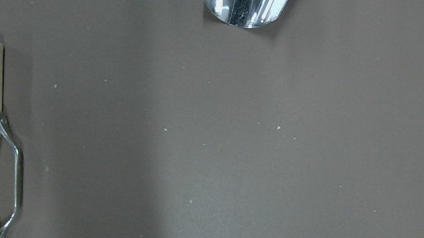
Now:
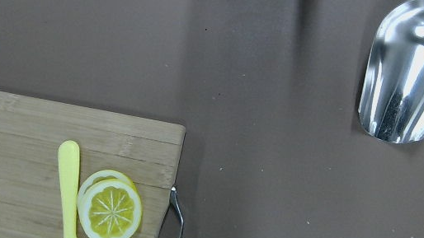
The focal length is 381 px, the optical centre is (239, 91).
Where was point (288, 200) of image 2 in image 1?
[140, 109]
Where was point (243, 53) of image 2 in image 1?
out of view
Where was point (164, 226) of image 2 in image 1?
[0, 160]
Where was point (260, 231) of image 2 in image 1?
[113, 147]
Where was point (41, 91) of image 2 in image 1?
out of view
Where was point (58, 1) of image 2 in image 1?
out of view
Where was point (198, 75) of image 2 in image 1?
out of view
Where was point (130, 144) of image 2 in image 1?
out of view
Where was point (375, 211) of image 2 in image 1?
[238, 105]
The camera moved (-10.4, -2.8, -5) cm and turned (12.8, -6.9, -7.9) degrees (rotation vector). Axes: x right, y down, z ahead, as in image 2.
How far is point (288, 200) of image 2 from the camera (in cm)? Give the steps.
Match in image 1: (140, 109)
Lens distortion: small
With the camera's turn undone = (140, 109) rotated by (-12.8, 6.9, 7.9) degrees = (178, 184)
Parallax in x = 178 - 288 = -110 px
Pixels from centre = 178 - 239 = -61 px
Depth = (focal length * move right - pixels from centre * move ahead) / parallax = (381 * (-10.4) - (-61) * (-5)) / (-110) = (-3962.4 - 305) / (-110) = -4267.4 / (-110) = 38.8 cm
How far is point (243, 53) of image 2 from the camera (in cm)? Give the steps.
Match in image 1: out of view, so can't triangulate
Depth ≈ 42.2 cm
